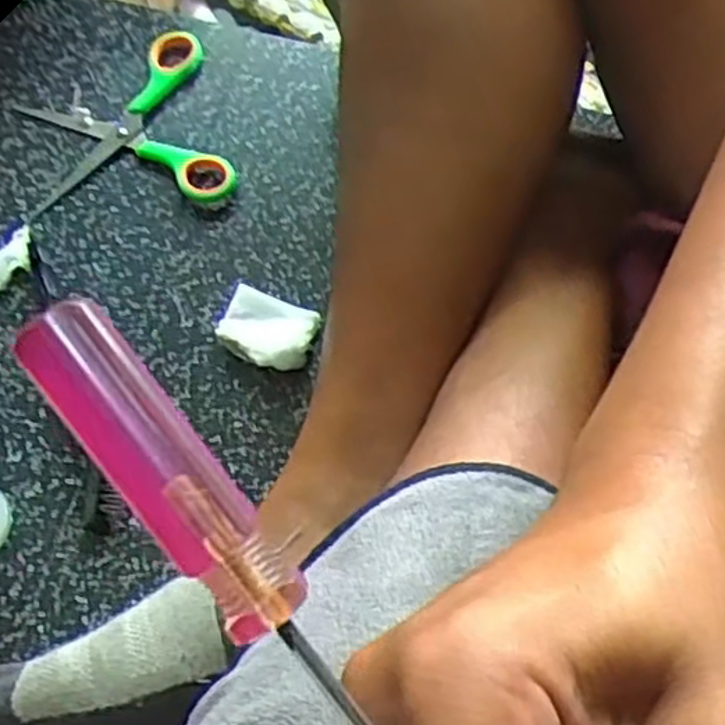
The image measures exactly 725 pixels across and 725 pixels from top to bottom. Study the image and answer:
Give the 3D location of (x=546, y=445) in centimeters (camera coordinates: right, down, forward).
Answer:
(7.6, 3.5, 38.1)

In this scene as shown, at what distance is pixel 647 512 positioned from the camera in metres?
0.19

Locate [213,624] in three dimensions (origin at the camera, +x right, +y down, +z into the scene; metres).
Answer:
(-0.067, 0.117, 0.413)

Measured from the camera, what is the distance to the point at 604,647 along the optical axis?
6.28 inches

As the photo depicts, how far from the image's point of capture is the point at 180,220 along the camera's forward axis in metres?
0.56

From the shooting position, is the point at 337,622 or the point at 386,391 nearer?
the point at 337,622

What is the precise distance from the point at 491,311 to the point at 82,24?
0.35 m

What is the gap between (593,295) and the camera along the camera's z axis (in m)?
0.45

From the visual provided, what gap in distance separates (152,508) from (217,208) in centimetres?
44.2

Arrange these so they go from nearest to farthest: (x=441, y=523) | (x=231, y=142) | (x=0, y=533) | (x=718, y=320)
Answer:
1. (x=718, y=320)
2. (x=441, y=523)
3. (x=0, y=533)
4. (x=231, y=142)

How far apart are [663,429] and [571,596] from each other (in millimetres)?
63

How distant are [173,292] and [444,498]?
26.4 cm

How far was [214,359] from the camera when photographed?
20.73 inches

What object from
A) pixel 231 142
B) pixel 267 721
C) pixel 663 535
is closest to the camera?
pixel 663 535

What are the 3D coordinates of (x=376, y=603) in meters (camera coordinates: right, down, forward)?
(0.004, 0.076, 0.290)

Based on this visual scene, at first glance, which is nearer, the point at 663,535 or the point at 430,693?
the point at 430,693

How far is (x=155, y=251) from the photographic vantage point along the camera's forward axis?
0.55m

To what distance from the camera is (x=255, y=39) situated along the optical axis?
59.2cm

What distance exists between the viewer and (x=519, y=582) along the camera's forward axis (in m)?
0.17

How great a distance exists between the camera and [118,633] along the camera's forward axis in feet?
1.35

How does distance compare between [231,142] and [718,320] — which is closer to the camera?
[718,320]

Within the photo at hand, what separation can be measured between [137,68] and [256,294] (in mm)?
182

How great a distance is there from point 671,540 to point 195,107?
47.7 cm
